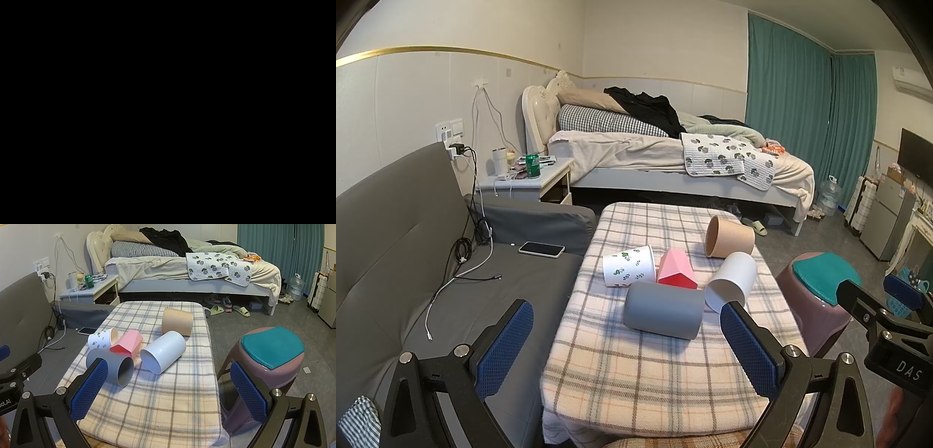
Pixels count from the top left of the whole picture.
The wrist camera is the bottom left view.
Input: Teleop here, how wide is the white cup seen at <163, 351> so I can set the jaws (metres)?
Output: roughly 0.066 metres
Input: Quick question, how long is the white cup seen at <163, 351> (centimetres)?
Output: Looks like 11.7 centimetres.
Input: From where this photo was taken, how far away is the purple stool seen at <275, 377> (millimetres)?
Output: 357 millimetres or so.
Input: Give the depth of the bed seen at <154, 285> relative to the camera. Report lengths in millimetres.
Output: Looks like 1447 millimetres.
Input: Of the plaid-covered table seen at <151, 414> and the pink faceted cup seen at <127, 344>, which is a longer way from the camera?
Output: The pink faceted cup is more distant.
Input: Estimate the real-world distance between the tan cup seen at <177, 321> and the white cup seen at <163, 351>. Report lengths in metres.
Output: Close to 0.129 metres.
